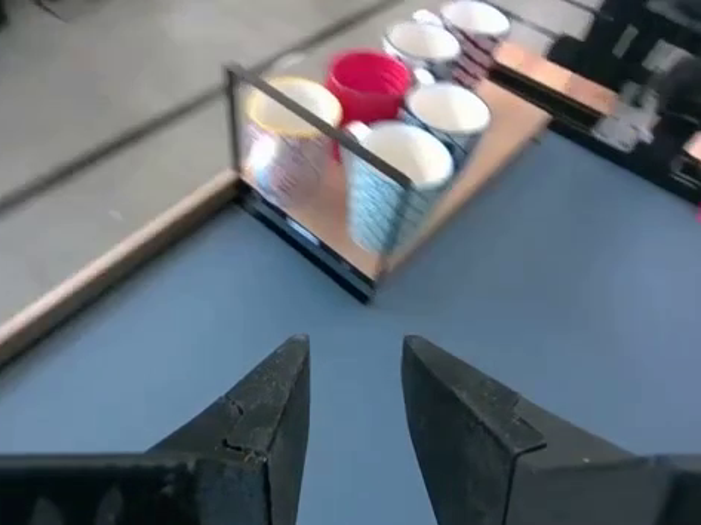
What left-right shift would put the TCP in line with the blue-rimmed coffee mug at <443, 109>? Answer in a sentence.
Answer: With respect to the gripper tips, the lateral displacement of the blue-rimmed coffee mug at <443, 109> is 4.6 inches right.
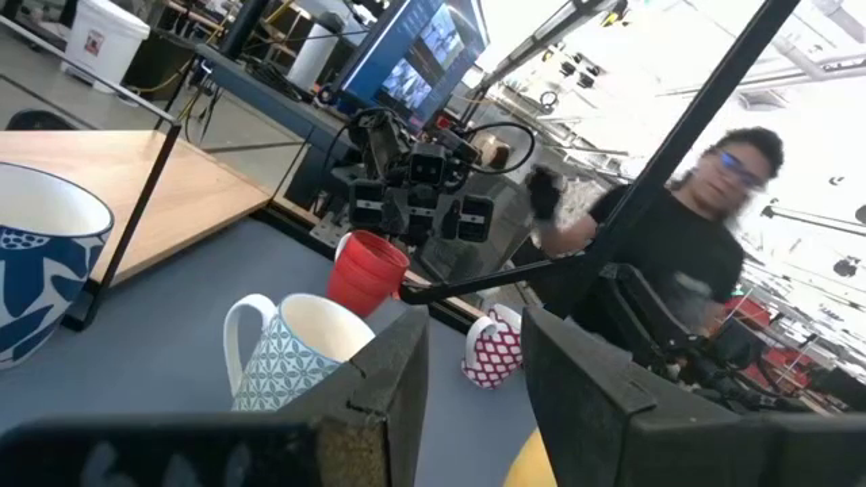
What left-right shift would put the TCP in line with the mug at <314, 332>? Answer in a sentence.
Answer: With respect to the gripper tips, the lateral displacement of the mug at <314, 332> is 4.2 inches left.
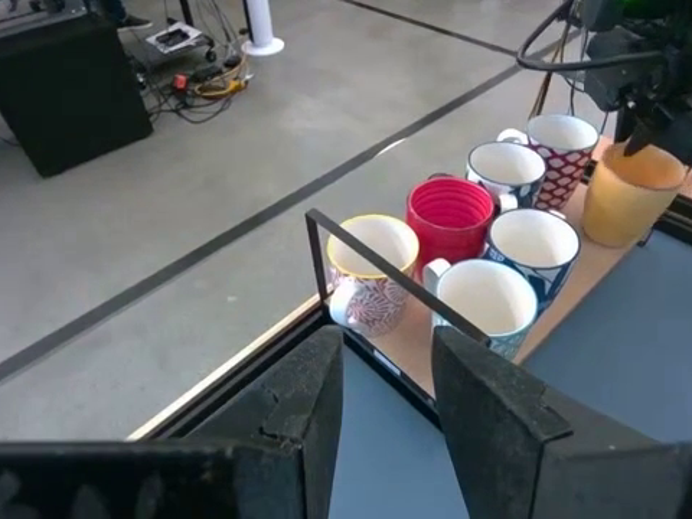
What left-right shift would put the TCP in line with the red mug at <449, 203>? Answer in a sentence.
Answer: With respect to the gripper tips, the lateral displacement of the red mug at <449, 203> is 3.9 inches right.
